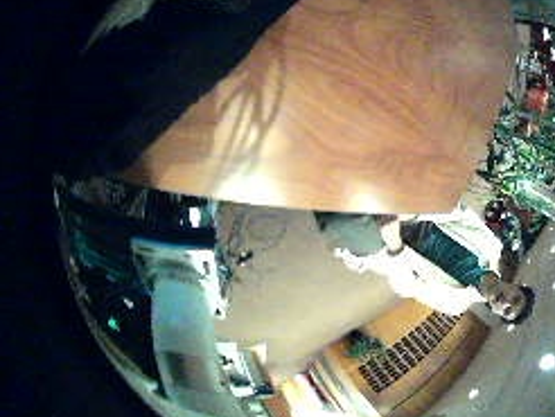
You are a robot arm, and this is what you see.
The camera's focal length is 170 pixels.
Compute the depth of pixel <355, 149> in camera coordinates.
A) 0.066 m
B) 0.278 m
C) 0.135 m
C
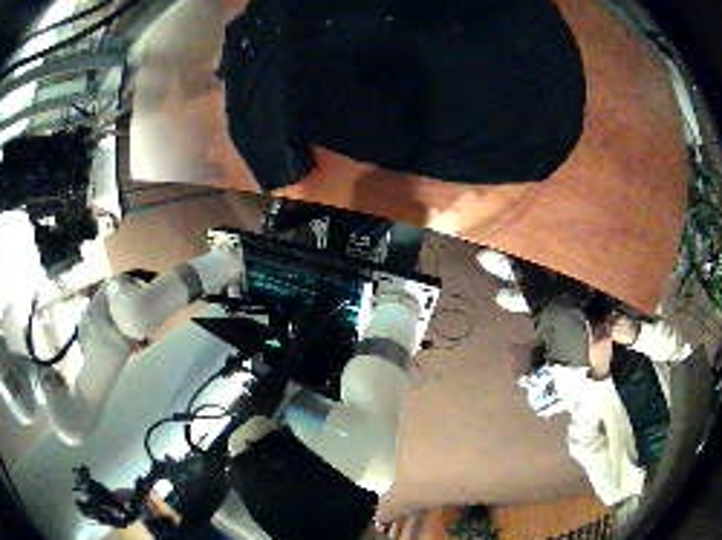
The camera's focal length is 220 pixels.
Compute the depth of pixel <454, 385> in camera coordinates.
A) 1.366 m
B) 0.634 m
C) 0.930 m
A
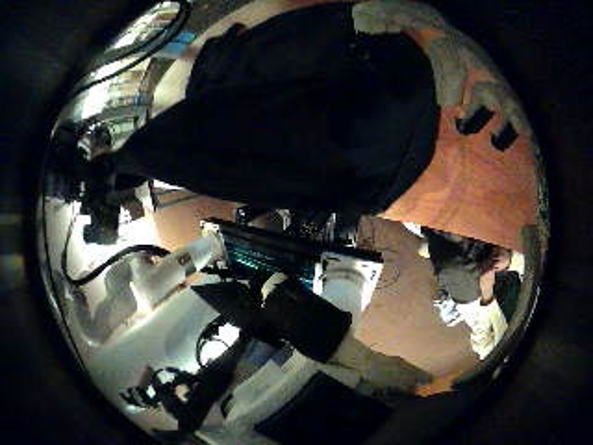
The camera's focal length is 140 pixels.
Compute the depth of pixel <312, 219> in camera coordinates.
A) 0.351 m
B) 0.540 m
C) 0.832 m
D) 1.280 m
A
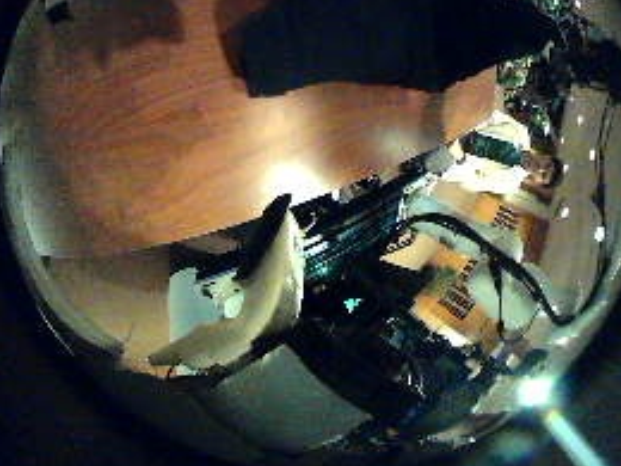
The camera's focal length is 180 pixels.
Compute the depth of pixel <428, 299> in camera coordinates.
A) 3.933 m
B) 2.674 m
A
